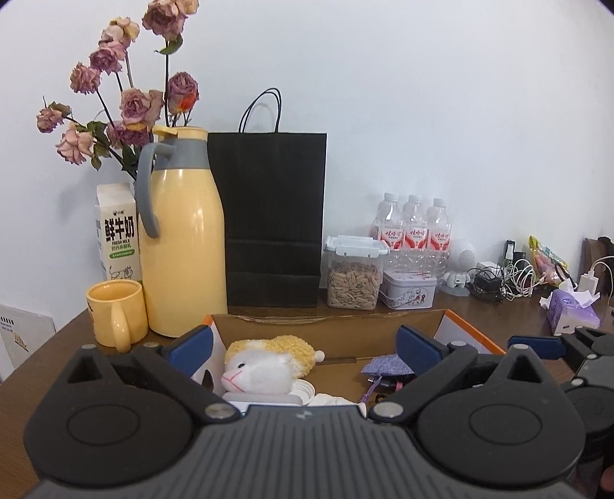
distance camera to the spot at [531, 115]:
61.4 cm.
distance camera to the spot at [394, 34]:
54.7 cm.
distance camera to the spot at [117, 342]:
29.7 cm.
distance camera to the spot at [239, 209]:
51.3 cm.
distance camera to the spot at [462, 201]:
65.4 cm.
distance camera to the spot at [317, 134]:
47.9 cm.
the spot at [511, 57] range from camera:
57.0 cm.
